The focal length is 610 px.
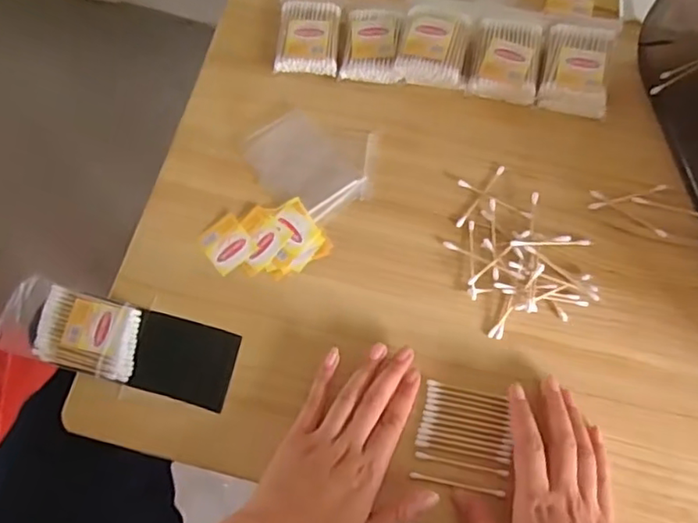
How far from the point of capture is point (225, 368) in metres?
0.48

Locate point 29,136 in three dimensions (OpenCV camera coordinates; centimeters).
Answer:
(-60.8, -23.7, 115.1)

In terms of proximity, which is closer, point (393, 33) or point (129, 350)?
point (129, 350)

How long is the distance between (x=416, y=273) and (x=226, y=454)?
20.9cm

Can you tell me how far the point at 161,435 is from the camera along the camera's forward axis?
0.47 metres

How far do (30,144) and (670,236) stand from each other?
110.2cm

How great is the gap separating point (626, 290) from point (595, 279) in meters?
0.03

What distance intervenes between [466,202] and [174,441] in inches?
12.19

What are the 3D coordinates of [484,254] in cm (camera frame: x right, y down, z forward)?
(11.3, -0.6, 50.6)

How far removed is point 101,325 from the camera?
1.584 ft

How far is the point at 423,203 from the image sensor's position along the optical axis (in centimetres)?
52.8

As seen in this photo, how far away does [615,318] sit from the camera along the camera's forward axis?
0.49 metres

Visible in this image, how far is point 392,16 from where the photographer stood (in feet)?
1.91

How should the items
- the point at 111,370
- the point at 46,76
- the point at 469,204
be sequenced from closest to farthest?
the point at 111,370 → the point at 469,204 → the point at 46,76

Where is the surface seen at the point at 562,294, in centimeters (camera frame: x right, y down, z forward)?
(17.4, 2.7, 49.3)

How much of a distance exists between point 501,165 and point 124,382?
367 millimetres

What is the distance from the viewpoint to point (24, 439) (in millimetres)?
485

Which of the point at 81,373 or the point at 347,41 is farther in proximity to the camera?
the point at 347,41

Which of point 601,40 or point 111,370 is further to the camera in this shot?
point 601,40

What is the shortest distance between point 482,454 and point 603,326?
0.14m

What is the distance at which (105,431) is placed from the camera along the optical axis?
1.551ft

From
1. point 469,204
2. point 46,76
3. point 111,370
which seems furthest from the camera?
point 46,76

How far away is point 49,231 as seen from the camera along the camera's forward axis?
1.16 m
